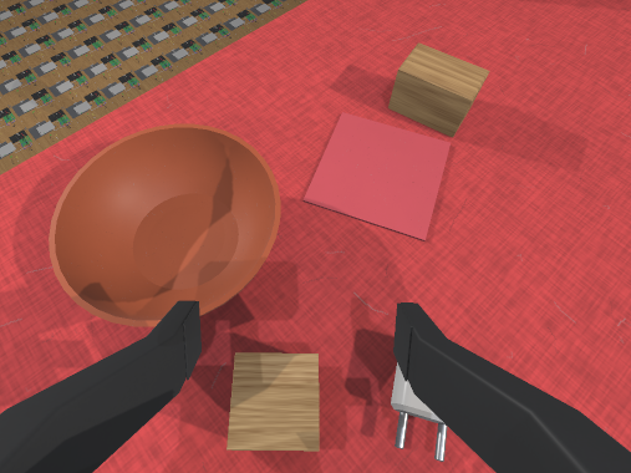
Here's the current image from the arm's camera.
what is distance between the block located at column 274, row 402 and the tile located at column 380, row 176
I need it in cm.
About 16.1 cm
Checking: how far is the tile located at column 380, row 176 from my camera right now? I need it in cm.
About 26.1 cm
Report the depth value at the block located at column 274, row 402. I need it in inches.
About 6.6 in
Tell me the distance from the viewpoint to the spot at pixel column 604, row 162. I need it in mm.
About 272 mm
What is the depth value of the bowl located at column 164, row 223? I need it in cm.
About 24.0 cm
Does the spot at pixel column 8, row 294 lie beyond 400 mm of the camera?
No
